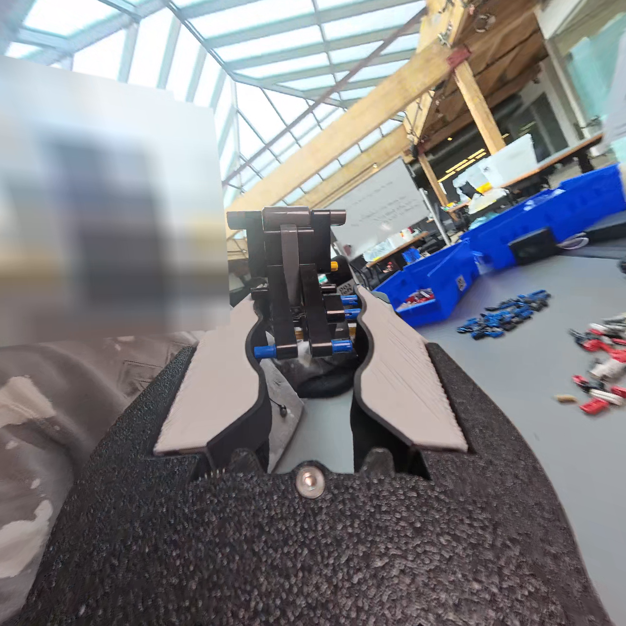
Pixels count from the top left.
[INFO] the spot at [540, 365] z-depth (inches): 11.6
[INFO] viewer distance to the spot at [199, 12] (inches): 186.0
[INFO] d(the spot at [344, 266], the spot at [199, 12]) (inches): 280.9
[INFO] depth of the spot at [174, 373] (inches): 3.2
[INFO] straight-line distance the spot at [540, 365] to the spot at [174, 373] (inches): 14.5
[INFO] camera range to the spot at [432, 238] (inches): 164.4
[INFO] larger camera distance the spot at [160, 409] or the spot at [344, 266]: spot at [344, 266]
